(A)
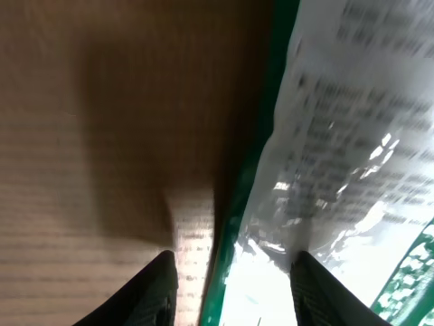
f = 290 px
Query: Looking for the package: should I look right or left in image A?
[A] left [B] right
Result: B
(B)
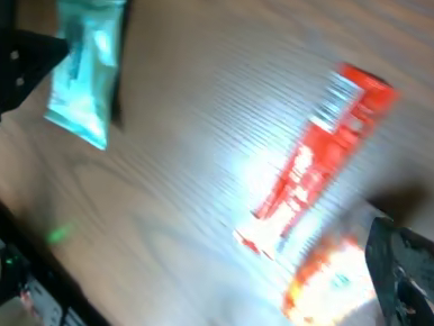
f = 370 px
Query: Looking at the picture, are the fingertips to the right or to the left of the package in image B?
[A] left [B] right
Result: B
